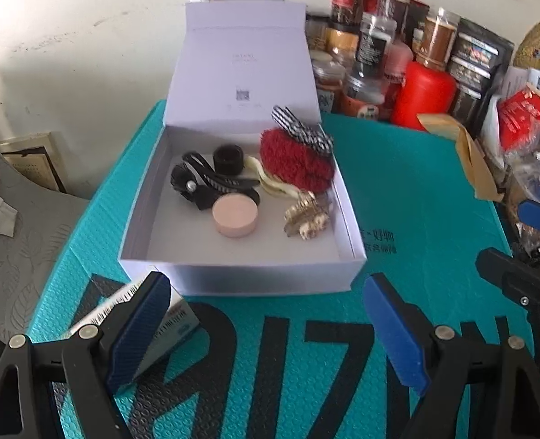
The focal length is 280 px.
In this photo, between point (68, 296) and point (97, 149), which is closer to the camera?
point (68, 296)

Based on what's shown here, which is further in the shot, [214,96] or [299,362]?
[214,96]

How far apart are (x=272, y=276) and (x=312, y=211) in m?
0.105

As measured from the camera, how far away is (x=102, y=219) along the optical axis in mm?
319

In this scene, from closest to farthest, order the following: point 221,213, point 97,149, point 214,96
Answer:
point 221,213 < point 214,96 < point 97,149

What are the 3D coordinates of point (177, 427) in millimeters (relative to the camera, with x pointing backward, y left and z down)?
(-184, 79, 184)

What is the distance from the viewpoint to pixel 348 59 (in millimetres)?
445

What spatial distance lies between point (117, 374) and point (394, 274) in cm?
30.3

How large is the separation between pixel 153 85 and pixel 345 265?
0.584 meters

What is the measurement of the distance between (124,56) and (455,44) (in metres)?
0.715

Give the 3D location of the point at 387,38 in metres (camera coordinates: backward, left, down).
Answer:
(-0.358, -0.195, -0.291)

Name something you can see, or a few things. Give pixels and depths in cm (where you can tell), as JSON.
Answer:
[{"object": "round pink compact", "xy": [236, 215], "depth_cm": 31.1}, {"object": "worktop", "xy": [408, 183], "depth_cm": 39.7}, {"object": "black-and-white checked bow", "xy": [302, 131], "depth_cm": 34.0}, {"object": "barcode", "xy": [176, 322], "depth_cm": 20.6}, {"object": "fluffy red scrunchie", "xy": [295, 167], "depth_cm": 31.7}, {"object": "black elastic hair band", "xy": [227, 159]}]

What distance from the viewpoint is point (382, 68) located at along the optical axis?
1.320 ft

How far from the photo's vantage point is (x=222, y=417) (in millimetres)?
197

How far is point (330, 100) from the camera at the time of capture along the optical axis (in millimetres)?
439

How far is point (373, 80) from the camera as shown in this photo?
0.417 metres

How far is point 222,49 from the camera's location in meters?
0.408

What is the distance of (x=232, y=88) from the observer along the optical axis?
0.383 metres
